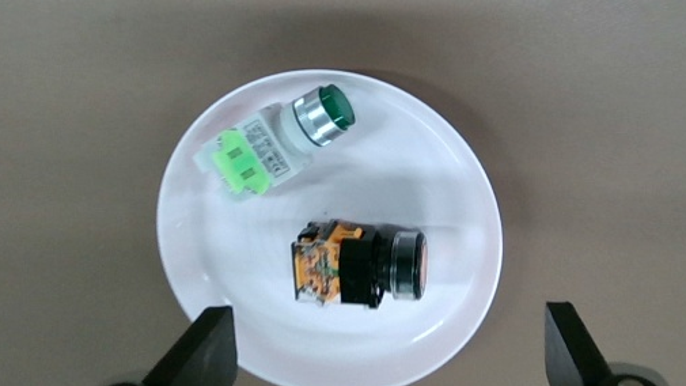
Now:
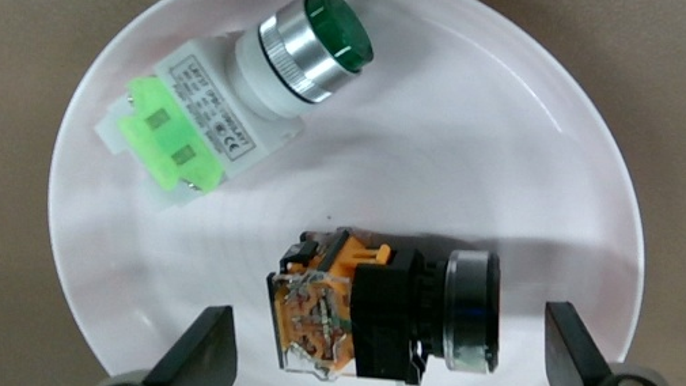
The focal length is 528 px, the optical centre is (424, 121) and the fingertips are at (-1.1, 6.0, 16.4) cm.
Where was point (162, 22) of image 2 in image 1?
[238, 98]
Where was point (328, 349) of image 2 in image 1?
[324, 287]
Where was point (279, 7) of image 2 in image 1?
[305, 93]
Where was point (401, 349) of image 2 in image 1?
[367, 287]
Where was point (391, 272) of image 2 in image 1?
[362, 242]
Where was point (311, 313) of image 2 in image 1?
[316, 265]
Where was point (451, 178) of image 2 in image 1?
[398, 190]
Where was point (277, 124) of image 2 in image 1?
[300, 157]
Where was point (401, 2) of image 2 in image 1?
[372, 91]
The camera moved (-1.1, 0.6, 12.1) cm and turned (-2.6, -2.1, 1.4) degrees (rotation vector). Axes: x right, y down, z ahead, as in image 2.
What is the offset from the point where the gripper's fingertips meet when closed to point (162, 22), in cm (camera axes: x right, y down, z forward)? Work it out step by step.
Match in image 1: (238, 98)
Lens distortion: small
Corrected for the turn = (238, 98) rotated by (2.6, 2.1, -1.4) degrees = (258, 79)
Disparity in x = 258 − 162 = 96 px
Pixels from centre = 258 − 424 = -166 px
Depth = (focal length × move right − pixels from centre × move ahead) ÷ disparity = (528 × (-1.1) − (-166) × 12.1) ÷ 96 = (-580.8 − (-2008.6)) ÷ 96 = 1427.8 ÷ 96 = 14.9 cm
Right of the camera = (x − centre x) × depth ÷ focal length = (162 − 424) × 14.9 ÷ 528 = -7.4 cm
Down from the camera = (y − centre y) × depth ÷ focal length = (22 − 121) × 14.9 ÷ 528 = -2.8 cm
Offset = (right, down, depth) − fingertips = (-7.4, -2.8, 14.9) − (-1.1, 6.0, 16.4) = (-6.3, -8.8, -1.5) cm
Is that point where the fingertips would close? no
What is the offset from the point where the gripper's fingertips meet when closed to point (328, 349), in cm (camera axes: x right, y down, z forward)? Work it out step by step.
Match in image 1: (324, 287)
Lens distortion: small
Corrected for the turn = (324, 287) rotated by (2.6, 2.1, -1.4) degrees = (349, 262)
Disparity in y = 262 − 349 = -87 px
Pixels from centre = 262 − 121 = 141 px
Depth = (focal length × move down − pixels from centre × move ahead) ÷ disparity = (528 × 0.6 − 141 × 12.1) ÷ (-87) = (316.8 − 1706.1) ÷ (-87) = -1389.3 ÷ (-87) = 16.0 cm
Right of the camera = (x − centre x) × depth ÷ focal length = (328 − 424) × 16.0 ÷ 528 = -2.9 cm
Down from the camera = (y − centre y) × depth ÷ focal length = (349 − 121) × 16.0 ÷ 528 = 6.9 cm
Offset = (right, down, depth) − fingertips = (-2.9, 6.9, 16.0) − (-1.1, 6.0, 16.4) = (-1.8, 0.9, -0.4) cm
Is that point where the fingertips would close? yes
